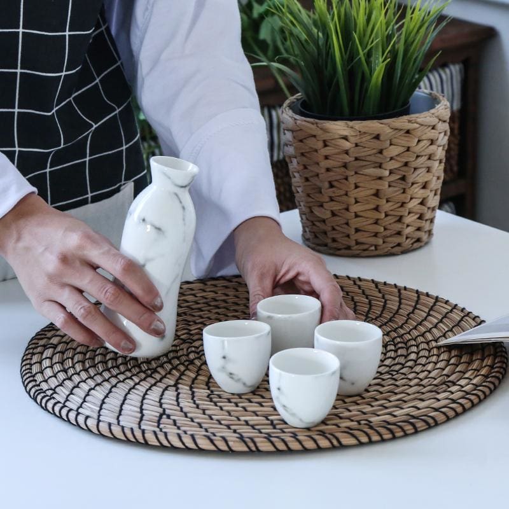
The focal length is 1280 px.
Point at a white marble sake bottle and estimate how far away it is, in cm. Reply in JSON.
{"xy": [160, 244], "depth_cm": 101.6}
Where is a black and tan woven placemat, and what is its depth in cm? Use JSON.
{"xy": [254, 418], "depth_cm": 95.7}
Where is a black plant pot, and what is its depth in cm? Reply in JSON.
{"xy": [308, 114], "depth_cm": 128.5}
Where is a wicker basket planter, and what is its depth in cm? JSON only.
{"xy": [367, 179], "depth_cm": 124.9}
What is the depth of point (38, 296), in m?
1.068
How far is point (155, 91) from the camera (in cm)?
127.1
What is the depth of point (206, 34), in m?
1.263
